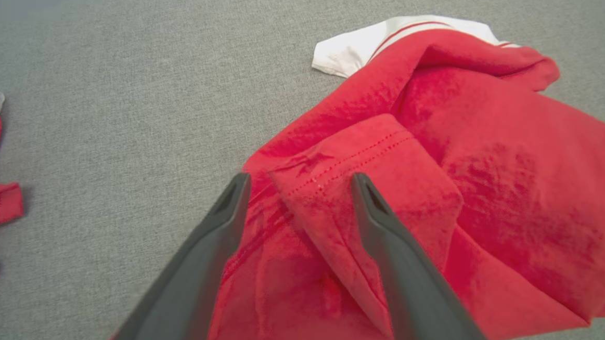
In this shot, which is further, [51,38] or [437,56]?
[51,38]

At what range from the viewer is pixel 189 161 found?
17.3 centimetres

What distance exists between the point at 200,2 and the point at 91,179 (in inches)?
7.18

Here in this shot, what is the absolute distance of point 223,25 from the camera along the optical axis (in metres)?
0.217

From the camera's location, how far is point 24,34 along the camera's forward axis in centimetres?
22.1

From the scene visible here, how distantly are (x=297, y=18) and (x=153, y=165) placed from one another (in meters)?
0.170

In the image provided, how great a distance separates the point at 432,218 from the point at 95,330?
7.81 inches

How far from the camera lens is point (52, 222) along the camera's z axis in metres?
0.159

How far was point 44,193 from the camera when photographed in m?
0.165

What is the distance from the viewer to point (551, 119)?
0.128 metres

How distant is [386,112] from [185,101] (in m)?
0.144

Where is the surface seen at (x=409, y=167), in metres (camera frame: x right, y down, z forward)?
(0.049, -0.001, 0.118)

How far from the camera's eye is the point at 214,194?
0.167 metres

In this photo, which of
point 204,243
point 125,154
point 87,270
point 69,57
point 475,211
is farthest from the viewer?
point 69,57

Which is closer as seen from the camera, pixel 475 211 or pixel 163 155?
pixel 475 211

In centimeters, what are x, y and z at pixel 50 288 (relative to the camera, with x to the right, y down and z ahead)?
(-15.9, 7.5, 14.8)

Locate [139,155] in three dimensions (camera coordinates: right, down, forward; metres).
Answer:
(-0.115, -0.010, 0.174)

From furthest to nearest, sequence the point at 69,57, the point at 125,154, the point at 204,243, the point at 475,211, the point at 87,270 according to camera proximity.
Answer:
the point at 69,57
the point at 125,154
the point at 87,270
the point at 475,211
the point at 204,243

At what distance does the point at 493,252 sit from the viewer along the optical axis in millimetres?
131

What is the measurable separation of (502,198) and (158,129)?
0.213 meters

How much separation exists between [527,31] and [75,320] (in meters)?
0.409

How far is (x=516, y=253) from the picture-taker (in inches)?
4.95

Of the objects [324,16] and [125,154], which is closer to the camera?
[125,154]
